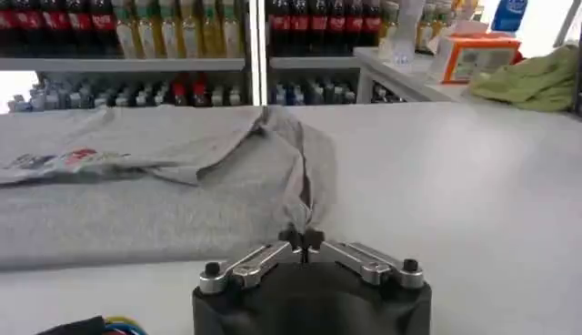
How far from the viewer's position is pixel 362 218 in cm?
24.4

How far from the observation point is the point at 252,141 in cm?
33.9

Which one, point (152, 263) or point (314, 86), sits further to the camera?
point (314, 86)

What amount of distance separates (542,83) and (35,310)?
27.27 inches

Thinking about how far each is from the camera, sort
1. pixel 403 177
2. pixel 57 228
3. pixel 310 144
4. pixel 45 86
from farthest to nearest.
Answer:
pixel 45 86 > pixel 310 144 > pixel 403 177 > pixel 57 228

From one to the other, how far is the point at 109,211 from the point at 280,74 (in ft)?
3.59

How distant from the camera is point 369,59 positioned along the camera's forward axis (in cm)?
90.3

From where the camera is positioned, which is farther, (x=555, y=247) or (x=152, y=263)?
(x=555, y=247)

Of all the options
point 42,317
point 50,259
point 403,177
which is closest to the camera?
point 42,317

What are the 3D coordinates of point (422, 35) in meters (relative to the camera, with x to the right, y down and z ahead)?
(0.509, -0.548, 1.188)

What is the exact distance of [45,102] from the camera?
3.505 ft

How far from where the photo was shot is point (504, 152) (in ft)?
1.18

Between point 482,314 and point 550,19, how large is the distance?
2.46 metres

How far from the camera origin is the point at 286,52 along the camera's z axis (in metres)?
1.12

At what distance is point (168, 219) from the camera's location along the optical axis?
22.6 centimetres

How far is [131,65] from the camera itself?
104.1cm

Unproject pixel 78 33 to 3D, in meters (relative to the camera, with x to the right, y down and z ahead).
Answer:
(-0.733, -0.473, 1.010)

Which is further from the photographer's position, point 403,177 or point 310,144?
point 310,144

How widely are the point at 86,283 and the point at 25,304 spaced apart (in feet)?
0.09

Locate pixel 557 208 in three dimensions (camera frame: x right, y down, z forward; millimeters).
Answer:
(239, 32, 271)

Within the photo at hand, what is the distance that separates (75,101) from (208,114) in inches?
38.43

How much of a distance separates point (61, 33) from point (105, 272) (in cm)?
117.8

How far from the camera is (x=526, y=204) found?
0.900 ft
